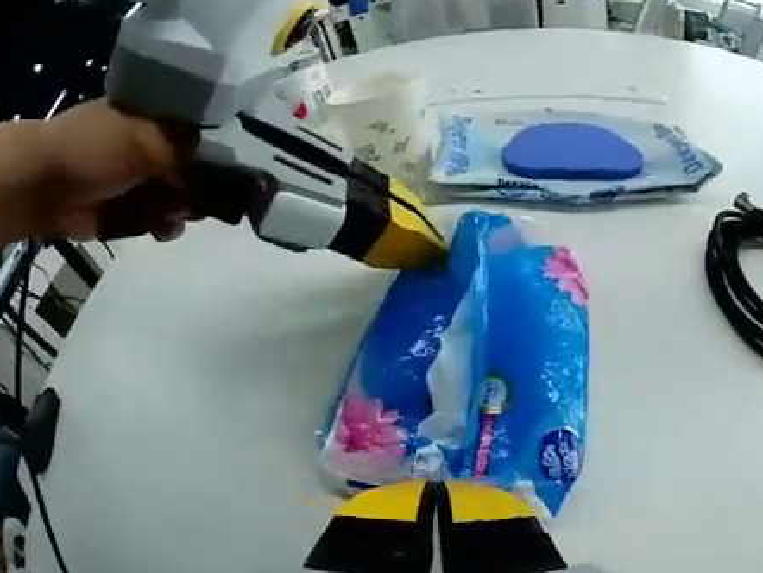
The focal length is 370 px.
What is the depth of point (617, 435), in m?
0.136
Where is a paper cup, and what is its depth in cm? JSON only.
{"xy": [380, 114], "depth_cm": 22.6}
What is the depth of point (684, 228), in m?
0.196
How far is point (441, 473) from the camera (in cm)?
12.7
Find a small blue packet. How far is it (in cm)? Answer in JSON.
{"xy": [468, 377], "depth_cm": 14.0}
